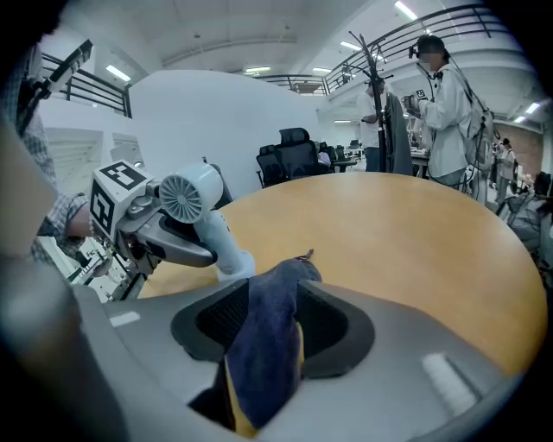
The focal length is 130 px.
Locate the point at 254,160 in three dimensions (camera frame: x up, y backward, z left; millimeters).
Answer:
(1104, -2377, 415)

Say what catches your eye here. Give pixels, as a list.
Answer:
- dark blue cloth (268, 345)
- coat stand (373, 94)

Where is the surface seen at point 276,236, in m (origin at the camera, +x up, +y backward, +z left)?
(-0.042, -0.282, -0.002)

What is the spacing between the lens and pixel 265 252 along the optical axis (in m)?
0.240

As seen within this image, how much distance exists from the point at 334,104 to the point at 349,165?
155.33 inches

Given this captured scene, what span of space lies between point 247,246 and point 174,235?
0.163 m

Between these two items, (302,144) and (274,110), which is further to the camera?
(274,110)

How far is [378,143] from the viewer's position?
116.6 cm

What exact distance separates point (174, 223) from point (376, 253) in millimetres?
288

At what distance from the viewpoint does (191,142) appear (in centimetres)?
188.2

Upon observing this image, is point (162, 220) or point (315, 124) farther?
point (315, 124)

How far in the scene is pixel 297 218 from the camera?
1.080 feet

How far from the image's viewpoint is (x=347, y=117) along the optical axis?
422.7cm

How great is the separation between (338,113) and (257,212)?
6.094 metres

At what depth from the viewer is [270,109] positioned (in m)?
2.089

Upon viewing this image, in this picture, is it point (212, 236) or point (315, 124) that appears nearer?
point (212, 236)

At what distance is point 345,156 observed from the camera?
5.356 m

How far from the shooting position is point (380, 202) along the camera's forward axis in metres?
0.290
